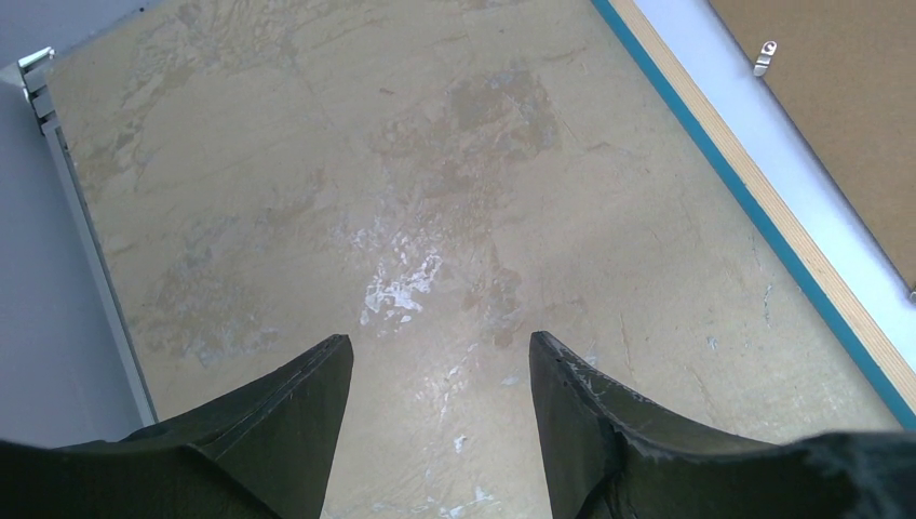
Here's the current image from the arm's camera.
measured fingertip distance to the brown board seen at (840, 72) (cm): 37.0
gripper advance needed to reach the small metal clip seen at (768, 51) (cm): 26.1
the small metal clip seen at (768, 51) side relative to gripper (left/right): right
